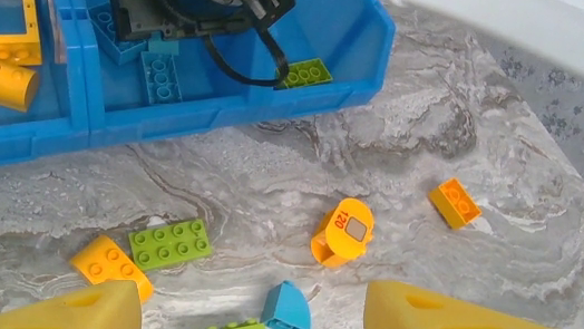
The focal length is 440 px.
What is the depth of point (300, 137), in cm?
47.4
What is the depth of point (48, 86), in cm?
40.3
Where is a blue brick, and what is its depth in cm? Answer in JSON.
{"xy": [286, 311], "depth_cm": 34.0}
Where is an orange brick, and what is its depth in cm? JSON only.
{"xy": [103, 262], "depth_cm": 32.7}
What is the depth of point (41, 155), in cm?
34.6
